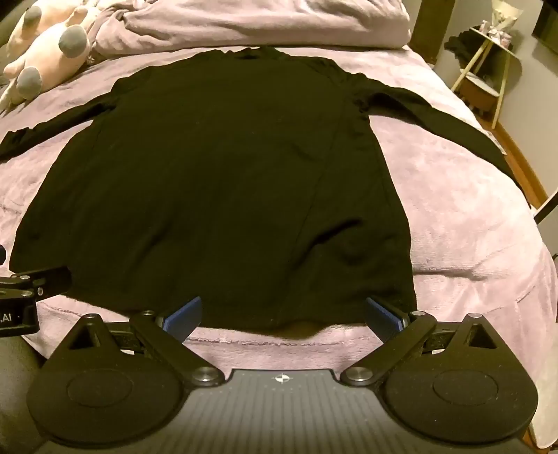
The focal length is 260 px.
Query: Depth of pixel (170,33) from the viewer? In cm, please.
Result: 49.4 cm.
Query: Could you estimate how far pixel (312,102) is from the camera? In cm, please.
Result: 34.8 cm.
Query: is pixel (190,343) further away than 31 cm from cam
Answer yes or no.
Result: No.
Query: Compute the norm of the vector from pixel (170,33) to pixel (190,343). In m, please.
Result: 0.741 m.
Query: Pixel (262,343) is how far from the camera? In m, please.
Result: 0.193 m.
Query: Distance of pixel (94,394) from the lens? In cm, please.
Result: 3.8 cm.
